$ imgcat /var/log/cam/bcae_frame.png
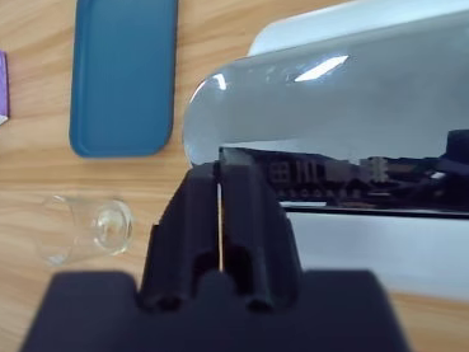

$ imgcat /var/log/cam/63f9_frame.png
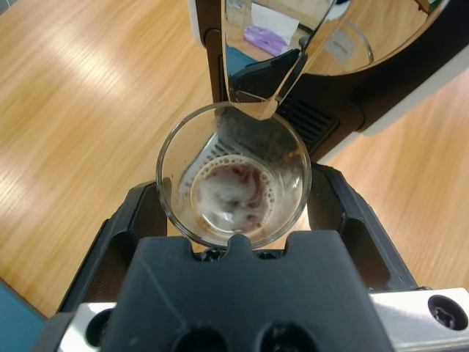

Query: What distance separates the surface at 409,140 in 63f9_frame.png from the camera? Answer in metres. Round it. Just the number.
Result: 0.23
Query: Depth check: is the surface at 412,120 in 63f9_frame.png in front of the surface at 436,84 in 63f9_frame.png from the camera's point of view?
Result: nope
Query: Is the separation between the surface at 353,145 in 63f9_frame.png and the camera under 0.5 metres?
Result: yep
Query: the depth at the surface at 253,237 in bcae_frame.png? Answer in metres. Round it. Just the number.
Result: 0.08
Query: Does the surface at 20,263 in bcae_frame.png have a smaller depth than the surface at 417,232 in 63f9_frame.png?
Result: nope
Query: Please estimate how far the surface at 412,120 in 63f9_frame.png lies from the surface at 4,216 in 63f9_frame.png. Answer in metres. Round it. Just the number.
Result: 0.42
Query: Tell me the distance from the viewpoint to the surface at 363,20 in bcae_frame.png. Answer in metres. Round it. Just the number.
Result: 0.11
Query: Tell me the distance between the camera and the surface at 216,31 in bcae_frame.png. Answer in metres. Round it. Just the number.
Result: 0.40
